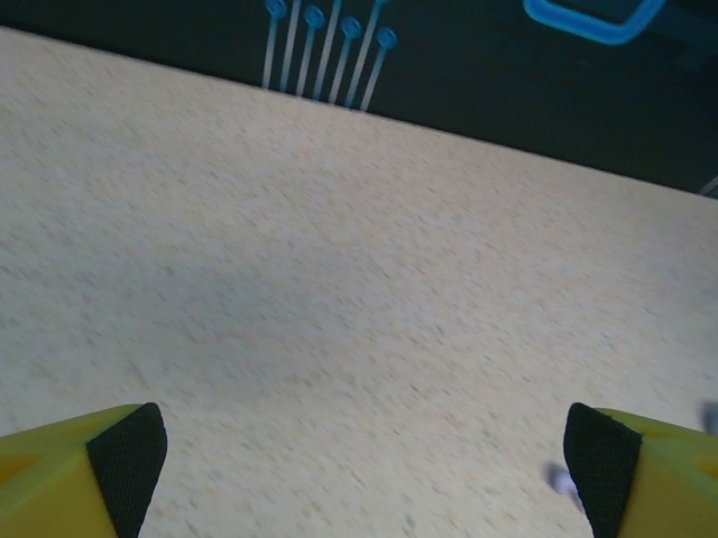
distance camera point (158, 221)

338 mm.

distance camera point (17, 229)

301 mm.

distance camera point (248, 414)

275 mm.

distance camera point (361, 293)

353 mm.

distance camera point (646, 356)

401 mm.

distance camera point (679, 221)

557 mm.

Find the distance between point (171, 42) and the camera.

433 mm.

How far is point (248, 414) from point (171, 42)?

375 mm.

